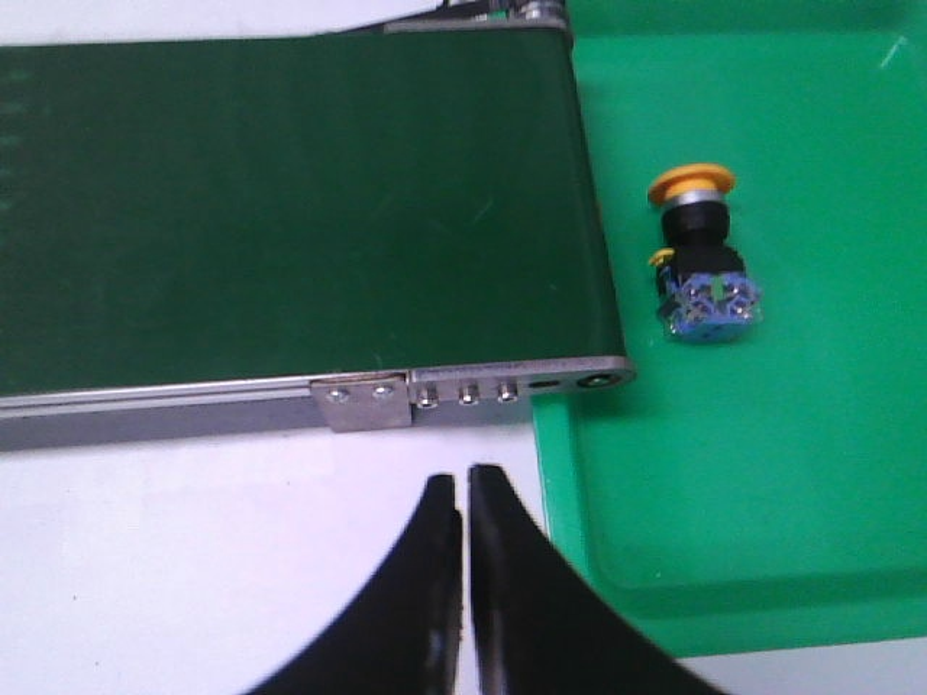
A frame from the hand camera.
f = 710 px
how far do the fingers have to go forward to get to the green tray at <735, 495>
I need it in centimetres.
16 centimeters

So is the green tray at <735, 495> left of the fingers, or right of them?
right

